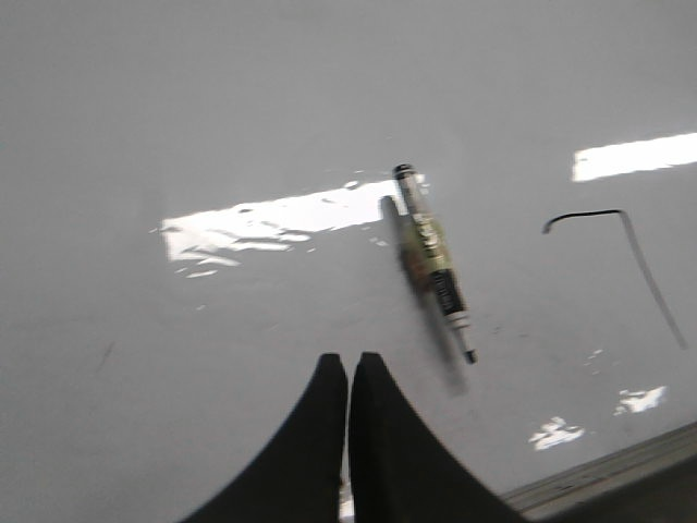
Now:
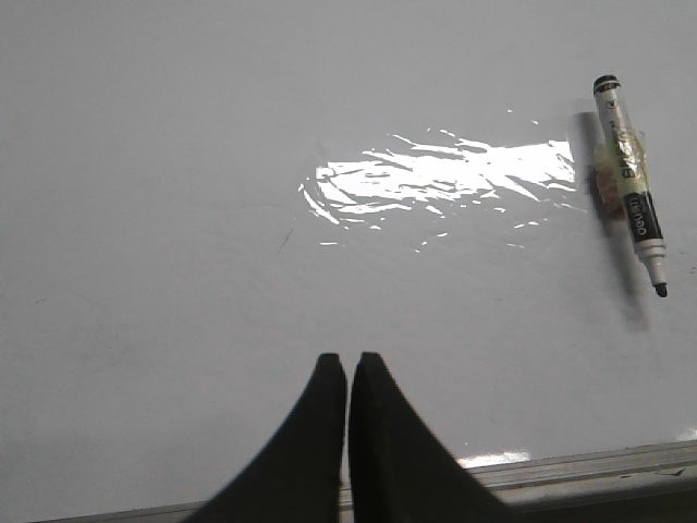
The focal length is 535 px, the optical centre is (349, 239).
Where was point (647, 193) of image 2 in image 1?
[449, 270]
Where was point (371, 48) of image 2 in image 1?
[186, 144]
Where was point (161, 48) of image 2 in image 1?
out of view
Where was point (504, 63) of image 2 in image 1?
[317, 153]
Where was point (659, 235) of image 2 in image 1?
[463, 308]
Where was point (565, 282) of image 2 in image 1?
[391, 357]
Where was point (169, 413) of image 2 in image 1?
out of view
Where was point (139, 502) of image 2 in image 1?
out of view
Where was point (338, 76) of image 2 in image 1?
[152, 175]
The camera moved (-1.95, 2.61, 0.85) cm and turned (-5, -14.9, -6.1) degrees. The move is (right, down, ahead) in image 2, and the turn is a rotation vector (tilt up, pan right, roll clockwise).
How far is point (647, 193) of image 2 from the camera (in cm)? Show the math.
Same point in image 1: (449, 270)
Lens distortion: small
With the camera's turn undone = (449, 270) rotated by (5, 14.9, 6.1) degrees = (602, 243)
Parallax in y = 243 - 193 = 50 px
Pixels from centre = 243 - 239 = 4 px
Depth = (focal length * move down - pixels from centre * move ahead) / parallax = (535 * 2.61 - 4 * 0.85) / 50 = (1396.35 - 3.4) / 50 = 1392.95 / 50 = 27.9 cm
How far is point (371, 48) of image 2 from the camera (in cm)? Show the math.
Same point in image 1: (186, 144)
Lens distortion: small
With the camera's turn undone = (186, 144) rotated by (5, 14.9, 6.1) degrees = (341, 91)
Parallax in y = 91 - 48 = 43 px
Pixels from centre = 91 - 239 = -148 px
Depth = (focal length * move down - pixels from centre * move ahead) / parallax = (535 * 2.61 - (-148) * 0.85) / 43 = (1396.35 - (-125.8)) / 43 = 1522.15 / 43 = 35.4 cm
